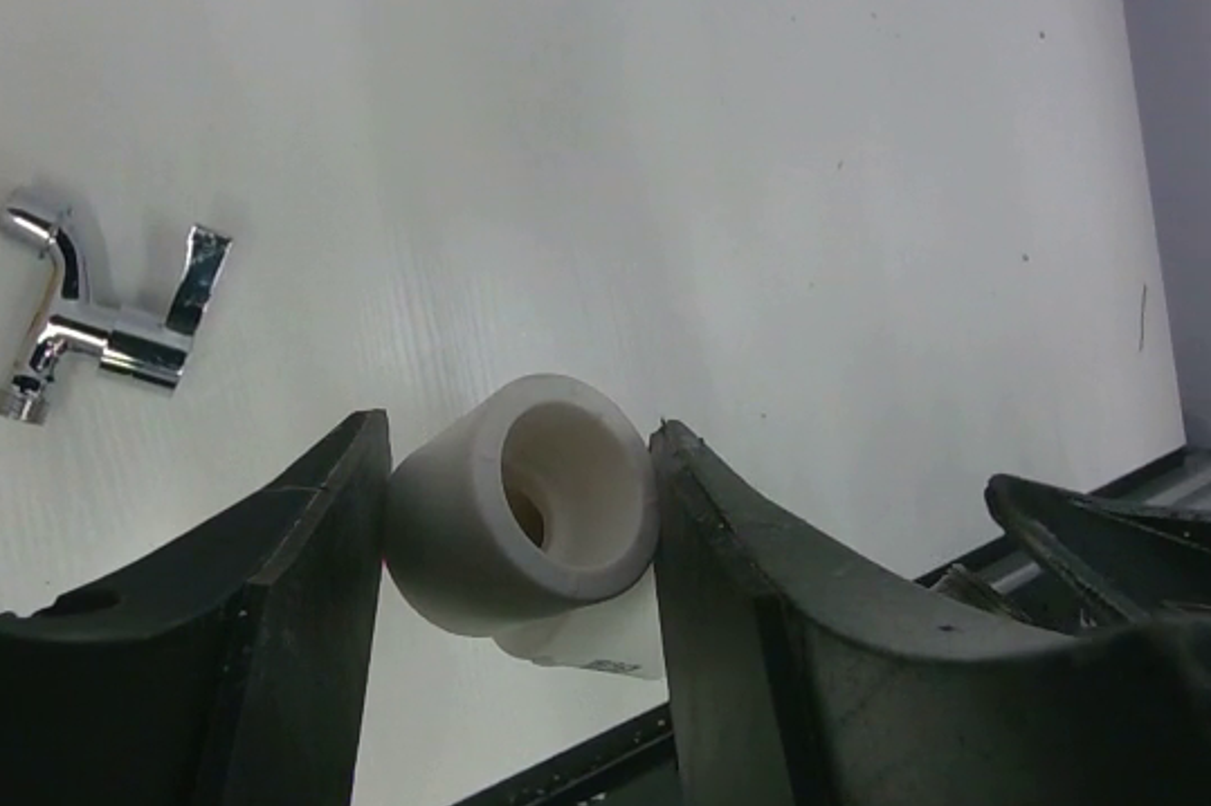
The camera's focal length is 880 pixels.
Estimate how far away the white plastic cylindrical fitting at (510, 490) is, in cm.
12.0
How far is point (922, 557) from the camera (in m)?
0.53
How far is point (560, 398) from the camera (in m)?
0.13
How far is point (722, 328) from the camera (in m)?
0.46
